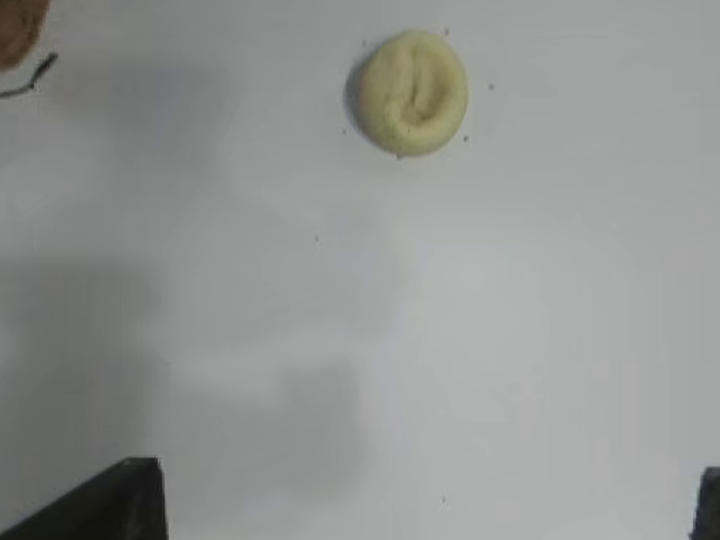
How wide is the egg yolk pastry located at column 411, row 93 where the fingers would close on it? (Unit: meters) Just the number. 0.057
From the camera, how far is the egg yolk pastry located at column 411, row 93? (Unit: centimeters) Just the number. 37.9
